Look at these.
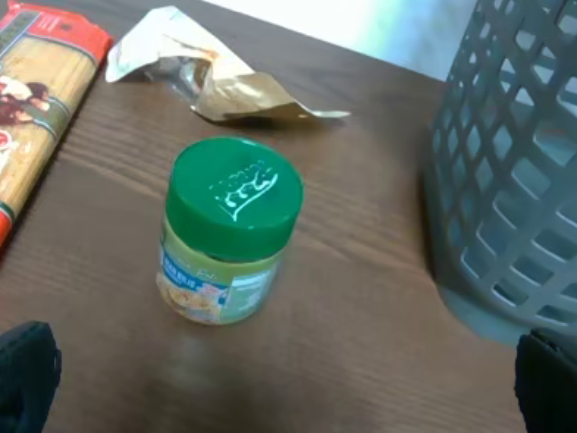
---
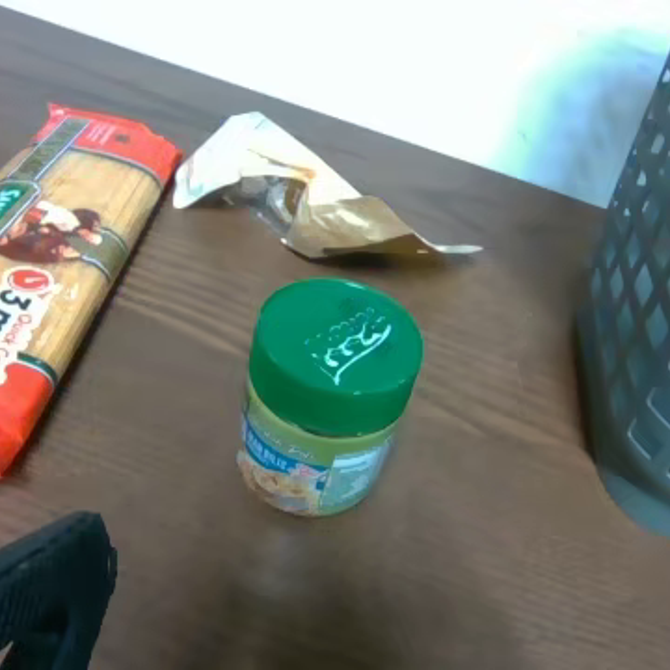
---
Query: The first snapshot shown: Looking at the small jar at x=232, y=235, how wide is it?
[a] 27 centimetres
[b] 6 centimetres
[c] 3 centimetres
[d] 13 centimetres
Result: b
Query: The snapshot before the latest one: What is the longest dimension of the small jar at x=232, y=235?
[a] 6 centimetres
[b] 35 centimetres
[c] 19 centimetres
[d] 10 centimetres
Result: d
